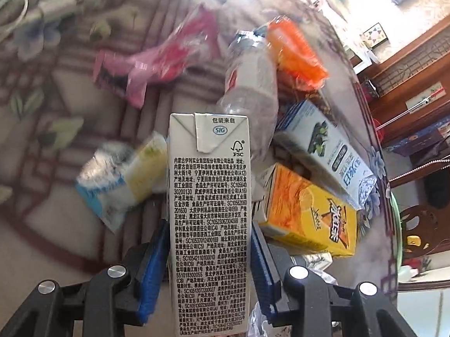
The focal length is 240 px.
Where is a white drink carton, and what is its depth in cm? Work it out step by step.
Position in the image: (208, 179)
Opposite edges: (169, 226), (251, 226)
Apparent size = 251 - 169 = 82 px
Real size: about 3.6 cm
Distance = focal length * real size / apparent size = 240 * 3.6 / 82 = 10.5 cm
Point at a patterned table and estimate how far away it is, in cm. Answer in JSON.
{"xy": [26, 210], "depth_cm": 14.1}
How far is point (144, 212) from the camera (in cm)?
18.2
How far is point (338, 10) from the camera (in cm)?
218.1
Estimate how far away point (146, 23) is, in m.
0.251
